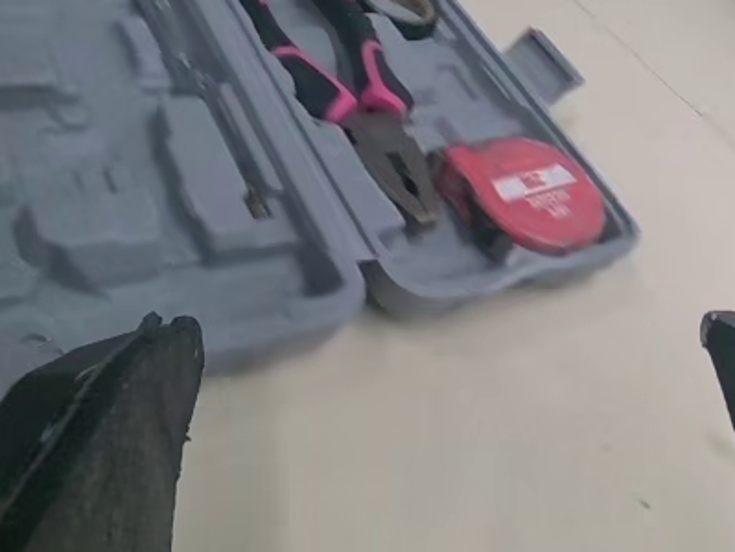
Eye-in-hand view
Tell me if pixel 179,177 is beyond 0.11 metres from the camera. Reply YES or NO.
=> YES
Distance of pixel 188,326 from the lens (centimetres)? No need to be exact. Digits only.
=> 10
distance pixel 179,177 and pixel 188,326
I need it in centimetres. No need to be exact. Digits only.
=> 15
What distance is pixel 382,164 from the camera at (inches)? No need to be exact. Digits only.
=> 11
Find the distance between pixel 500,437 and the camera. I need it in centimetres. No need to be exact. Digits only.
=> 24
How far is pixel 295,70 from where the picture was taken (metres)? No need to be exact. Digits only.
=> 0.29
